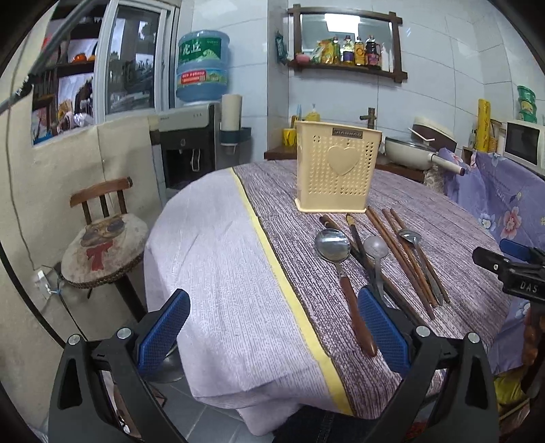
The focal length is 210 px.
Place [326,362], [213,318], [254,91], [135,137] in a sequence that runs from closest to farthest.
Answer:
[326,362]
[213,318]
[135,137]
[254,91]

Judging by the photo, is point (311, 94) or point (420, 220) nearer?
point (420, 220)

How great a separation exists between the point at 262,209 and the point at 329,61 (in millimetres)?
1172

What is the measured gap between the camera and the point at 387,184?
0.545 m

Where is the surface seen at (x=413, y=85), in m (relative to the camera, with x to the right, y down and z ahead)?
(0.899, -0.916, 0.868)

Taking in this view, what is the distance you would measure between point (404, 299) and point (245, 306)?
6.40 inches

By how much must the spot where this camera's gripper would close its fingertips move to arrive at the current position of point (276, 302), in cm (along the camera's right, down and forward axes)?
(0.3, 3.4, 5.6)

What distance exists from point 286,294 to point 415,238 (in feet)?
0.689

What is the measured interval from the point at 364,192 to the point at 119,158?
3.026 feet

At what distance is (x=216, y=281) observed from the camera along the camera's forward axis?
0.208 metres

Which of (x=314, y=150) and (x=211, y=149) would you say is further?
(x=211, y=149)

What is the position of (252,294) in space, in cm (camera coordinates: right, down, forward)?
(-2.0, 6.4, 19.4)

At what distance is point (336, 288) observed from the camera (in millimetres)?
201

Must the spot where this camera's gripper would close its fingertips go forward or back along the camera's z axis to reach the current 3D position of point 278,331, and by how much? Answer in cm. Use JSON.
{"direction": "forward", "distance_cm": 2.6}

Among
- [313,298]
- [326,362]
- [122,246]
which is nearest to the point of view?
[326,362]

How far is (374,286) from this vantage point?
0.197 meters

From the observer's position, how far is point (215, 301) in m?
0.185

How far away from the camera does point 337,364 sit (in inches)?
4.99

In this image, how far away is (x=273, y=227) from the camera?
0.311 metres

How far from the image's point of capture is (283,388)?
0.383 ft

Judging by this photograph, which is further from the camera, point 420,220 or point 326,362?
point 420,220

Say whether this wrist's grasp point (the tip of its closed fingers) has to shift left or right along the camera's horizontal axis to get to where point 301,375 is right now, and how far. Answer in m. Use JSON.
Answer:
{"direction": "right", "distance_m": 0.020}

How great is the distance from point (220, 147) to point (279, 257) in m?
0.776

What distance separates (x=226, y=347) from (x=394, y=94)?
58.35 inches

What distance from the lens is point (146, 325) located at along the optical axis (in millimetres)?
69

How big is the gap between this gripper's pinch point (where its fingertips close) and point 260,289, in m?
0.076

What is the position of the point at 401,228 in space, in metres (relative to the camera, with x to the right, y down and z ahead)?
(0.220, 0.000, 0.311)
